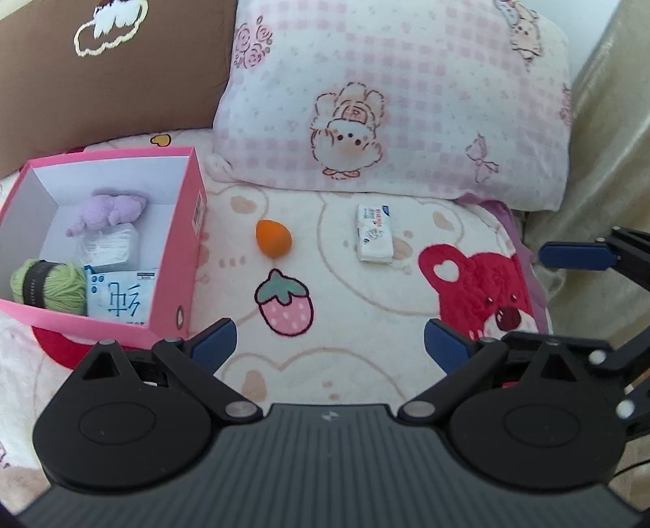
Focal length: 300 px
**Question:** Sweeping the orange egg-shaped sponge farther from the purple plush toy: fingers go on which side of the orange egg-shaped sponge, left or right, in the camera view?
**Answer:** left

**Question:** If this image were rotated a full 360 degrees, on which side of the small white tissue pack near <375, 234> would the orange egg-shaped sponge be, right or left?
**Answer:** left

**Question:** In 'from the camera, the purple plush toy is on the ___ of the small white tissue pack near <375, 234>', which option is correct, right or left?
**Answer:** left

